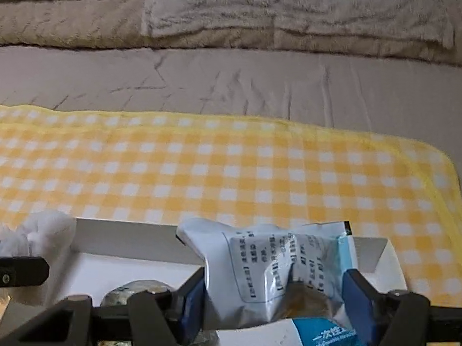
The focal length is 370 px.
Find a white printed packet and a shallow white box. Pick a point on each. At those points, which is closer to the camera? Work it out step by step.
White printed packet: pixel (263, 273), depth ≈ 12.7 cm
Shallow white box: pixel (110, 255), depth ≈ 33.3 cm
Depths: 12.7 < 33.3
Answer: white printed packet
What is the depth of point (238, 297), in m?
0.12
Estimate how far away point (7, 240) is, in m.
0.19
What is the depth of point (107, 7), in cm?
71.7
